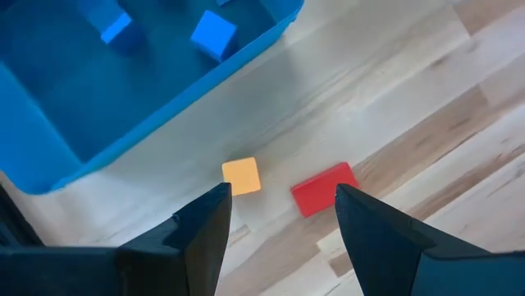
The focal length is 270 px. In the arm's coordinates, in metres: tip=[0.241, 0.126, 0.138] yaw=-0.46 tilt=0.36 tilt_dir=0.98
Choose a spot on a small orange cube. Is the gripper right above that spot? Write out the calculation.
Small orange cube: at (242, 174)
Where the gripper would land: (267, 171)
Error right in the picture ≈ -0.023 m
Error up in the picture ≈ 0.000 m
Picture right, in the arm's axes = (cos(yaw), sin(yaw)) = (cos(-0.46), sin(-0.46)) = (0.896, -0.444)
Picture up, in the arm's axes = (-sin(yaw), cos(yaw)) = (0.444, 0.896)
Move = error right × picture right + error up × picture up = -0.023 × (0.896, -0.444) + 0.000 × (0.444, 0.896) = (-0.021, 0.010) m
Target = tip + move = (0.241, 0.126) + (-0.021, 0.010) = (0.220, 0.136) m
Length of the move = √((-0.021)² + 0.010²) = 0.023 m
Lined up (within 0.02 m)? 0.023 ≥ 0.02, so no
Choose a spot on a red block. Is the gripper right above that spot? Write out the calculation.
Red block: at (325, 188)
Where the gripper would land: (267, 171)
Error right in the picture ≈ 0.054 m
Error up in the picture ≈ -0.016 m
Picture right, in the arm's axes = (cos(yaw), sin(yaw)) = (cos(-0.46), sin(-0.46)) = (0.896, -0.444)
Picture up, in the arm's axes = (-sin(yaw), cos(yaw)) = (0.444, 0.896)
Move = error right × picture right + error up × picture up = 0.054 × (0.896, -0.444) + (-0.016) × (0.444, 0.896) = (0.041, -0.038) m
Target = tip + move = (0.241, 0.126) + (0.041, -0.038) = (0.282, 0.088) m
Length of the move = √(0.041² + (-0.038)²) = 0.056 m
Lined up (within 0.02 m)? 0.056 ≥ 0.02, so no
